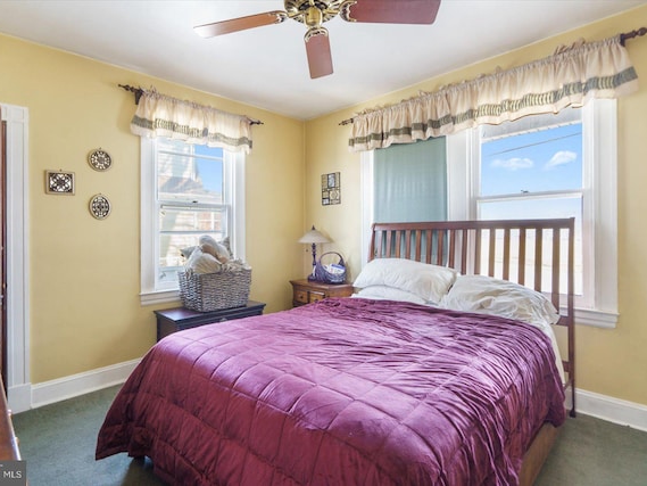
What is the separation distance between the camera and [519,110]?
2.63 meters

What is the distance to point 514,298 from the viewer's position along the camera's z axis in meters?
2.26

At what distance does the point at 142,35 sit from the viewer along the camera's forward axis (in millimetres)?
2413

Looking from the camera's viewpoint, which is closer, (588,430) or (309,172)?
(588,430)

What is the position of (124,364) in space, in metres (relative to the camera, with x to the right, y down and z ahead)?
(-1.68, 1.03, 2.92)

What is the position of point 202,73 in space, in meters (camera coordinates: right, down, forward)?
(-1.04, -1.46, 3.01)

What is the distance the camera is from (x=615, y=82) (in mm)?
2267

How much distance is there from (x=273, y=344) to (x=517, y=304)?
1.54m

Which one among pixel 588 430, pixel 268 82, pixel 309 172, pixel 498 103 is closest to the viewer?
pixel 588 430

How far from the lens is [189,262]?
3.01 m

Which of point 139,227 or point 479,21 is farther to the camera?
point 139,227

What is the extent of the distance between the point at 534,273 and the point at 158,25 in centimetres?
308

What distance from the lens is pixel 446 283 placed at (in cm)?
266

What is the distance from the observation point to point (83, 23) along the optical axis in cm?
226

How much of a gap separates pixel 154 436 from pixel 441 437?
53.6 inches

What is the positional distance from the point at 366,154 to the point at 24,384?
136 inches

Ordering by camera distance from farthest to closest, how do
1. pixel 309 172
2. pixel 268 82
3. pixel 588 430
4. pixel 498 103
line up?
pixel 309 172 → pixel 268 82 → pixel 498 103 → pixel 588 430

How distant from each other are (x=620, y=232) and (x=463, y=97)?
1.47 metres

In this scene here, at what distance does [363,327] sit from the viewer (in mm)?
2044

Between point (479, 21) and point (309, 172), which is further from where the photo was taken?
point (309, 172)

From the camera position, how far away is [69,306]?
264cm

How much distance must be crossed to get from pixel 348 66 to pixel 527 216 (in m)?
1.85

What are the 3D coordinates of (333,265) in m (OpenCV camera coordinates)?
(0.10, 0.25, 3.82)
